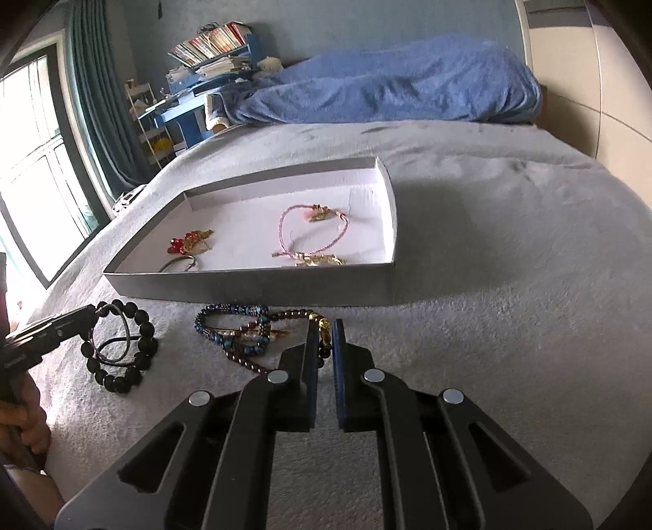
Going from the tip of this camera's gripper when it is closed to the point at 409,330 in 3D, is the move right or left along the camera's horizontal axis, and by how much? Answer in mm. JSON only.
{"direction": "right", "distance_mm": 50}

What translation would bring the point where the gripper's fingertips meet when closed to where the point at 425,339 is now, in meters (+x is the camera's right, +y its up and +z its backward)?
(0.058, -0.006, -0.004)

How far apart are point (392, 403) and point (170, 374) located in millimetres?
151

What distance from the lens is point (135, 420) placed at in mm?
110

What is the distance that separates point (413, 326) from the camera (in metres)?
0.14

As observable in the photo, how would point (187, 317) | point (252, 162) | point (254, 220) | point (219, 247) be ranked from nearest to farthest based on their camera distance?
point (187, 317) → point (219, 247) → point (254, 220) → point (252, 162)

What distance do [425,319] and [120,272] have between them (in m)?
0.31

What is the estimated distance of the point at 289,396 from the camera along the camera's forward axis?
7.1 centimetres

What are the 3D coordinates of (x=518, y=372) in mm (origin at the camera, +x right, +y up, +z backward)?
(110, -59, -100)

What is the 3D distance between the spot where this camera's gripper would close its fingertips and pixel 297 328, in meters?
0.03

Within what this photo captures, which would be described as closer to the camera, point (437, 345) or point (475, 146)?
point (437, 345)

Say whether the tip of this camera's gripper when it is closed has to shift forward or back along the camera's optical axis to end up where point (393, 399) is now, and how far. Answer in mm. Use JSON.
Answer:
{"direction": "back", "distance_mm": 62}

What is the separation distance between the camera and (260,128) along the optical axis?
2.973 feet

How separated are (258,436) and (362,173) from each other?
11.29 inches

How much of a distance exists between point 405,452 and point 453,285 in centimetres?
13.7

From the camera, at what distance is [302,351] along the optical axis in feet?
0.30

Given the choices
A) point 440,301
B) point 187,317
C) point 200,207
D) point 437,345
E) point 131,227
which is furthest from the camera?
point 131,227

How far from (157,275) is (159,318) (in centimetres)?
4.2

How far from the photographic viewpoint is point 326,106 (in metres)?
0.81

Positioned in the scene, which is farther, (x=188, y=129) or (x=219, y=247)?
(x=188, y=129)

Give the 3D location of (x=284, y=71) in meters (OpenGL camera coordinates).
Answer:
(-0.205, 1.035, -1.022)

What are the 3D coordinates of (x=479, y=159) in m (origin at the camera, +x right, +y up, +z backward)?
(0.268, 0.185, -0.340)

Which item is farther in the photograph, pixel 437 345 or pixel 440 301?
pixel 440 301

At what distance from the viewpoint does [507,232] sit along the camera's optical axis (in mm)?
189

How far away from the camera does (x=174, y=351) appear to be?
15.5cm

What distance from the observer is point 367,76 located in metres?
0.74

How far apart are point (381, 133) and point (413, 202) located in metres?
0.37
